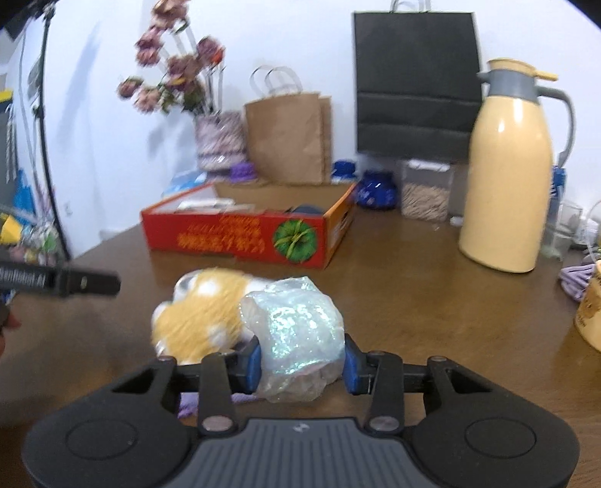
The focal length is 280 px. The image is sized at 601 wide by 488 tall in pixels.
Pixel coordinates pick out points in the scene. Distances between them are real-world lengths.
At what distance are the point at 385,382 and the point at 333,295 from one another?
9.28 inches

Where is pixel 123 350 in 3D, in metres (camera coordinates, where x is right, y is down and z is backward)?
(-0.174, 0.099, -0.224)

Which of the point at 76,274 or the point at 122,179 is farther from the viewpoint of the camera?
the point at 122,179

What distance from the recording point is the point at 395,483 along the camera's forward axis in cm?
3.4

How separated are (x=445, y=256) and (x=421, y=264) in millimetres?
57

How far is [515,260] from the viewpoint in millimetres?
321

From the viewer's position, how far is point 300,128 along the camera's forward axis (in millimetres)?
602

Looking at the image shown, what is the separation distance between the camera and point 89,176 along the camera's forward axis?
3.516 ft

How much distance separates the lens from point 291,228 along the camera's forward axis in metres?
0.351

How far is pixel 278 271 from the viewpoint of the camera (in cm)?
36.1

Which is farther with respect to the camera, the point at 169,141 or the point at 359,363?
the point at 169,141

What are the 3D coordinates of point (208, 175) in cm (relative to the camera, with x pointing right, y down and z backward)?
(-23.4, -17.8, -68.9)

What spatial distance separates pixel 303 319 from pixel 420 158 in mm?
475

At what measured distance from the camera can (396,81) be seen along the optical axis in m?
0.462

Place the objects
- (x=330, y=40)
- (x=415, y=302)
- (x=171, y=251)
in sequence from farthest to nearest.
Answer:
1. (x=330, y=40)
2. (x=171, y=251)
3. (x=415, y=302)

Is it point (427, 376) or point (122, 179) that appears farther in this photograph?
point (122, 179)

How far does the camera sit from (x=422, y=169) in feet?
1.665

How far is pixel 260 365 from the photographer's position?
10.8 centimetres

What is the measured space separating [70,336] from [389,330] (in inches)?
13.87

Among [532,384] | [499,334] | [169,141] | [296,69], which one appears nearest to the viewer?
[532,384]

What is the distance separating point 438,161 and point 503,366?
0.403 m

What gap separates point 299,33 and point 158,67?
50.6 cm

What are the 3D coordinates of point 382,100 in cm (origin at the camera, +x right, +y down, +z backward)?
(15.6, -28.1, -48.3)
